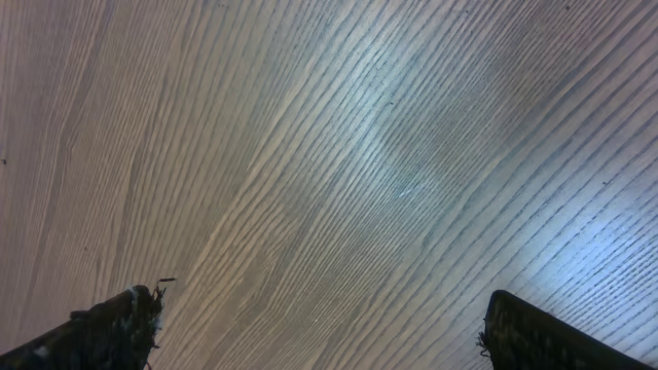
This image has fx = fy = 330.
Question: What's the z-distance of the surface at <334, 202> from the camera? No need to be exact.
Answer: 12 inches.

Question: What's the z-distance of the surface at <406, 311> from the camera? No need to be exact.
Answer: 12 inches.

Question: What's the z-distance of the surface at <490, 167> from the camera? No need to be exact.
Answer: 10 inches.

Question: What's the z-distance of the surface at <197, 49> from the camera? No need to be exact.
Answer: 12 inches.

Question: What's the z-distance of the surface at <407, 352> from the camera? No need to be exact.
Answer: 12 inches.

Question: What's the z-distance of the surface at <278, 138> from the camera? No need to be exact.
Answer: 12 inches.

Question: What's the depth to the surface at <214, 77>? No need to be exact.
Answer: 12 inches.

